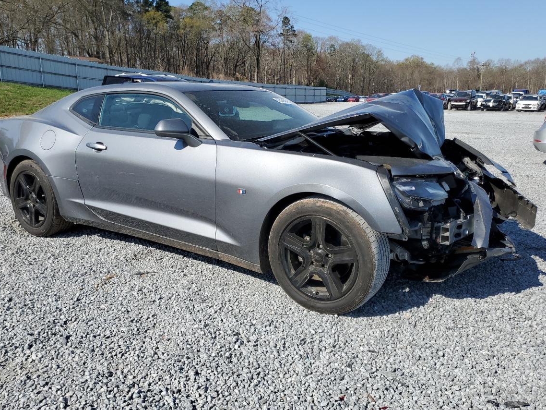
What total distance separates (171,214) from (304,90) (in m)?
48.9

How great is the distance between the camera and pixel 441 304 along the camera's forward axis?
3173 millimetres

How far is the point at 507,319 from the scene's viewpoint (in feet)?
9.76

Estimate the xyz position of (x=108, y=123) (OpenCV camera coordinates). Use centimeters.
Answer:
(-147, -73, 399)

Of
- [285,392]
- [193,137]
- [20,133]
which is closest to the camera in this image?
[285,392]

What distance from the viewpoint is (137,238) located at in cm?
443

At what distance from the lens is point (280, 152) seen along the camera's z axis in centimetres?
306

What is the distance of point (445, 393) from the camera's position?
7.41 ft

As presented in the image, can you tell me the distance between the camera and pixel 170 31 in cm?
5768

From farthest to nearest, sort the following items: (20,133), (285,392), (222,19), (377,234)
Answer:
(222,19) > (20,133) > (377,234) > (285,392)

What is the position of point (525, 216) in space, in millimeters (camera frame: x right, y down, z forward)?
(1984, 92, 3526)

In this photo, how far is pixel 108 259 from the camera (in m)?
3.92

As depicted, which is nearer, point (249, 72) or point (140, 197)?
point (140, 197)

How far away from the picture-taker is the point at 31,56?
76.7 feet

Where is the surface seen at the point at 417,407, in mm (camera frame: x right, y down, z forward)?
(696, 979, 2156)

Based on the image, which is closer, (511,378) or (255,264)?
(511,378)

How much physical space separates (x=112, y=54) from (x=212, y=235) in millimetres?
52510

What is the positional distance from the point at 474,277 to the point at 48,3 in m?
46.7

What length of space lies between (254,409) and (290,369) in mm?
370

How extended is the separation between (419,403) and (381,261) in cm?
85

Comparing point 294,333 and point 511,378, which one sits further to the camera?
point 294,333

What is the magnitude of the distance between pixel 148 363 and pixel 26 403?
2.00ft

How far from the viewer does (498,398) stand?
87.2 inches
